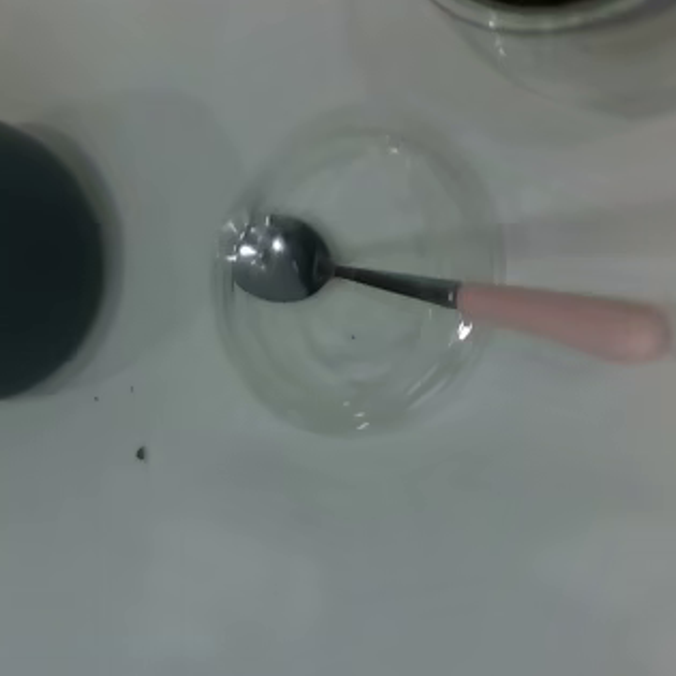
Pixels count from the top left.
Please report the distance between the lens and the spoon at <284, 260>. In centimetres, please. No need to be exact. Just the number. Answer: 40
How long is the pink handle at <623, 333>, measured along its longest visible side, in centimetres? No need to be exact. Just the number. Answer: 6
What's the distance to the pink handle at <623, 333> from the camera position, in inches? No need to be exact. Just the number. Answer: 13
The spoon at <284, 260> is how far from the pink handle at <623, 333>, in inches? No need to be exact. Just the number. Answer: 5
